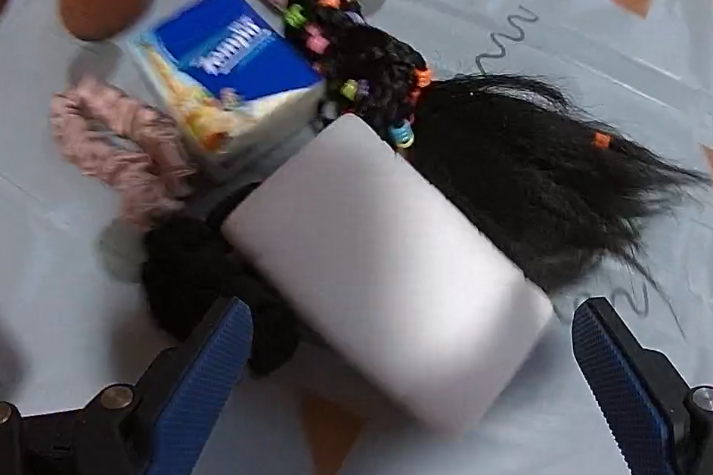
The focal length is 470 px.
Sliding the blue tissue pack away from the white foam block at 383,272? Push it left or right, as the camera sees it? Left
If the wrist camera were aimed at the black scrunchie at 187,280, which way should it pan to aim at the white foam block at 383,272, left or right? Right
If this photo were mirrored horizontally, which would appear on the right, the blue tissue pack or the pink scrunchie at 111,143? The pink scrunchie
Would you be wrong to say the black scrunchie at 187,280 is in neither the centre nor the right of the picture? No
